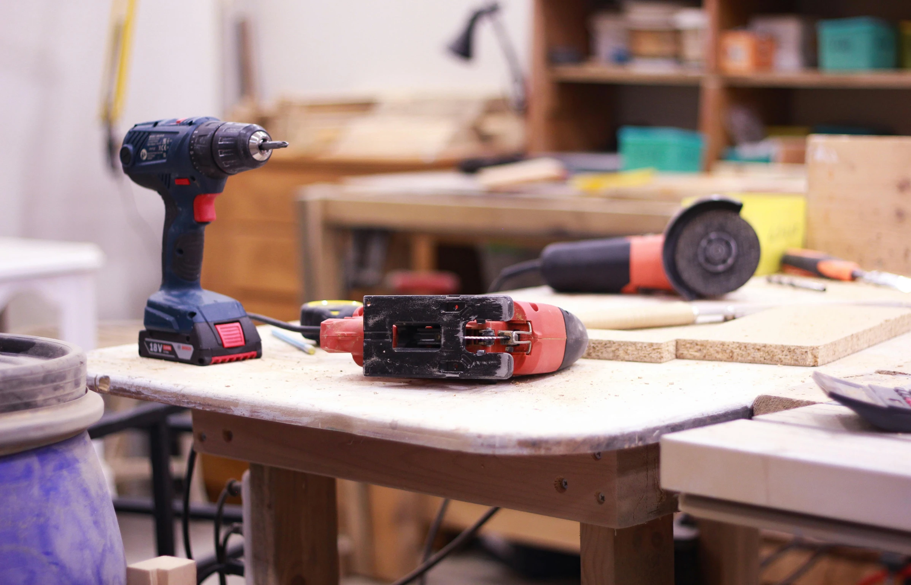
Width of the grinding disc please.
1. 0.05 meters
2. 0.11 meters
2
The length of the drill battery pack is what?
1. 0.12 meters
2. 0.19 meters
1
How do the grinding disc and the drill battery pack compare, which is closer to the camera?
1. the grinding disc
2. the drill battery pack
2
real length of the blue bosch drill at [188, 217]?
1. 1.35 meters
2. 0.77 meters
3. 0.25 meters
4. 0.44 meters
3
